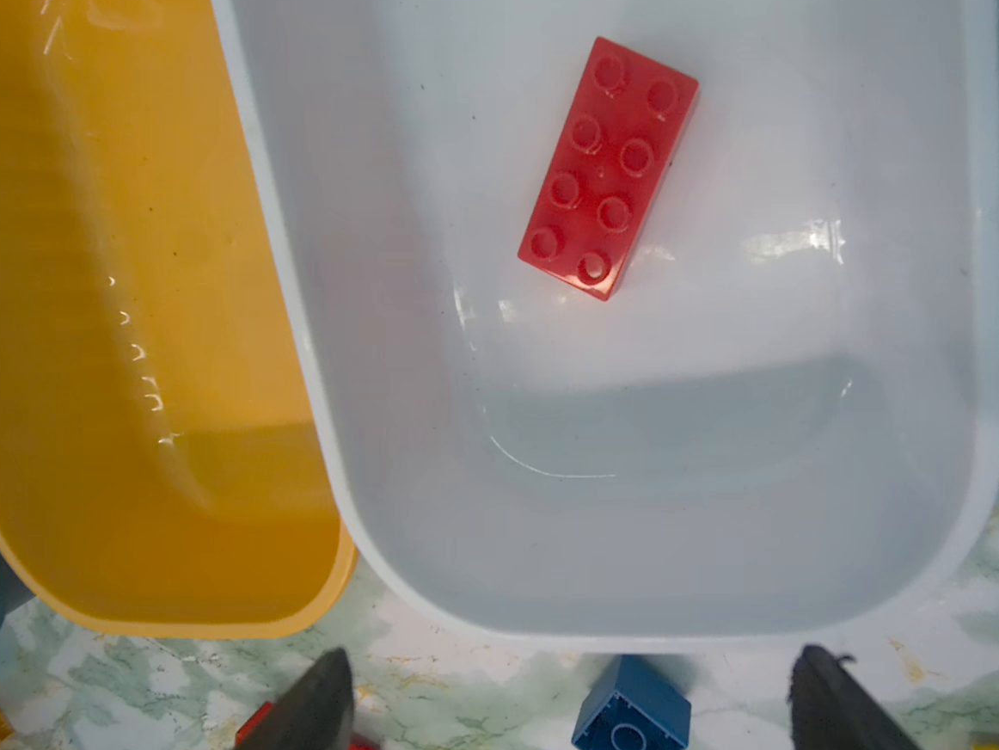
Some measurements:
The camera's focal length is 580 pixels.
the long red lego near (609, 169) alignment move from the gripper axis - 0.6 inches right and 2.2 inches up
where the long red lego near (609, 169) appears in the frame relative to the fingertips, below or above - above
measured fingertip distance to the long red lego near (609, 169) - 4.9 inches
